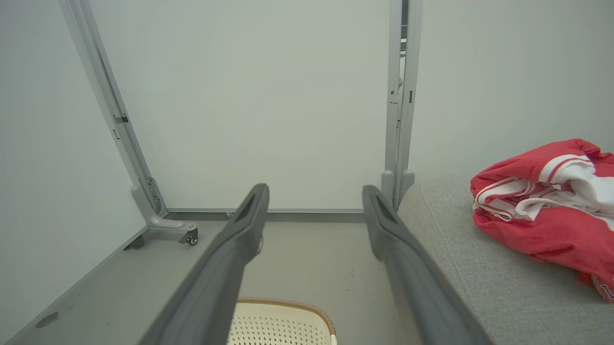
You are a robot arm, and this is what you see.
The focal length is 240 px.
From the viewpoint of this photo, pixel (287, 44) is 70.8cm away.
The camera is separated from pixel (336, 195) by 89.5cm.
Measured from the camera, pixel (558, 84) is 62.7cm away.
Comparing pixel (96, 33) and pixel (552, 114), the more distant object is pixel (96, 33).
